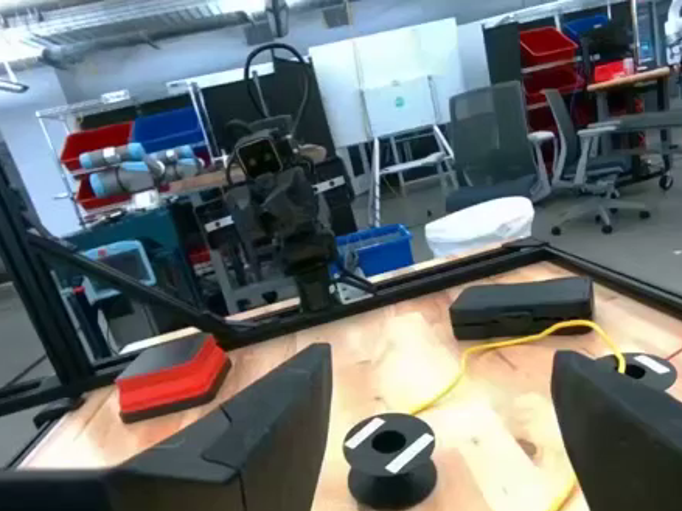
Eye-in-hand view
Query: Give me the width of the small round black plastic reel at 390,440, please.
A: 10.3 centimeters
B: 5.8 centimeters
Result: B: 5.8 centimeters
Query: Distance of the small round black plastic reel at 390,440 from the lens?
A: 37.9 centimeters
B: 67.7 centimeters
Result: A: 37.9 centimeters
